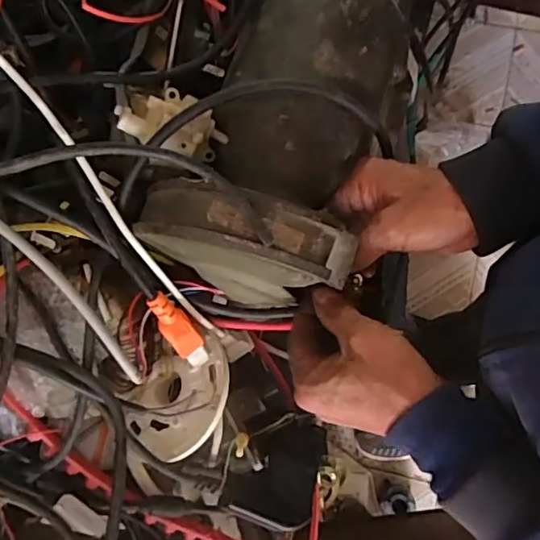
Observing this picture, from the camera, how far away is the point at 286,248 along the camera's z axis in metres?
0.341

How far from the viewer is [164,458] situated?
426 millimetres

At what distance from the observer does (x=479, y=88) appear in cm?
159.2

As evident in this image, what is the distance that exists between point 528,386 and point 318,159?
19.7 centimetres

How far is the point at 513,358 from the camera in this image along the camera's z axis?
0.981 feet

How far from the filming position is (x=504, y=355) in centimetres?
30.6

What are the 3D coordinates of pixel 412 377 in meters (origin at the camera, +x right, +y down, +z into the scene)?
(0.086, 0.065, 0.341)

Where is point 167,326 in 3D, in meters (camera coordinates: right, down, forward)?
(-0.074, 0.041, 0.406)

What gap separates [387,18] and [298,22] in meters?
0.071

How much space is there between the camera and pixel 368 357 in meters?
0.350

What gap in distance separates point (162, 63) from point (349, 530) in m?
0.979

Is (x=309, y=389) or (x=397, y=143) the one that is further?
(x=397, y=143)

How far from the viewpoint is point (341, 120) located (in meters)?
0.389

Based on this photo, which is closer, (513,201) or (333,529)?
(513,201)

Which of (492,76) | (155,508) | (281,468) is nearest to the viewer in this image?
(155,508)

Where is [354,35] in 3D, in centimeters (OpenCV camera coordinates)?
(6.1, -16.9, 40.6)

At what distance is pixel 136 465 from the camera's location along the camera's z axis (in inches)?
17.49

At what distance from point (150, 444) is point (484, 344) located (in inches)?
10.18

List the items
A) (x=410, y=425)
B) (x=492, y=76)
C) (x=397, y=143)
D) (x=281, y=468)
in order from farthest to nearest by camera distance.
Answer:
(x=492, y=76), (x=397, y=143), (x=281, y=468), (x=410, y=425)

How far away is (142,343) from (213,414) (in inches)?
3.10

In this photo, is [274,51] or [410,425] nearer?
[410,425]

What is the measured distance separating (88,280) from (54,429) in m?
0.109

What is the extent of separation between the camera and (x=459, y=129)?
152.1 centimetres
